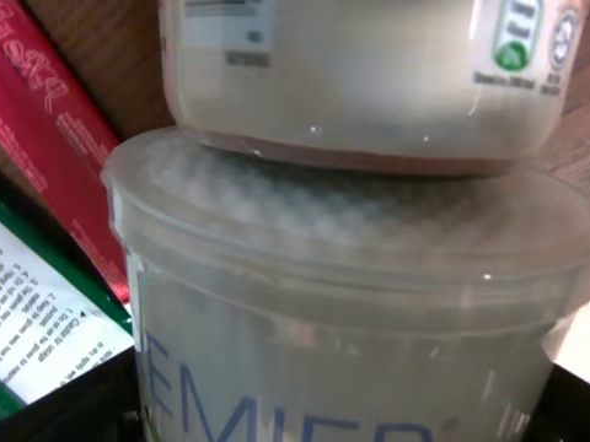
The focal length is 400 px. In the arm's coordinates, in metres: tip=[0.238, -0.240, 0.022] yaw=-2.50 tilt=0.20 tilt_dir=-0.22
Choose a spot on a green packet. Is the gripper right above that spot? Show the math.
Green packet: at (26, 317)
Where the gripper would land: (335, 307)
Error right in the picture ~ -0.102 m
Error up in the picture ~ -0.010 m
Picture right, in the arm's axes = (cos(yaw), sin(yaw)) = (cos(-2.50), sin(-2.50)) = (-0.801, -0.598)
Picture up, in the arm's axes = (-sin(yaw), cos(yaw)) = (0.598, -0.801)
Move = error right * picture right + error up * picture up = -0.102 * (-0.801, -0.598) + (-0.010) * (0.598, -0.801) = (0.076, 0.069) m
New position = tip + move = (0.238, -0.240) + (0.076, 0.069) = (0.314, -0.171) m
Length of the move = sqrt(0.076**2 + 0.069**2) = 0.103 m
Lined up (within 0.02 m)? 0.103 >= 0.02, so no
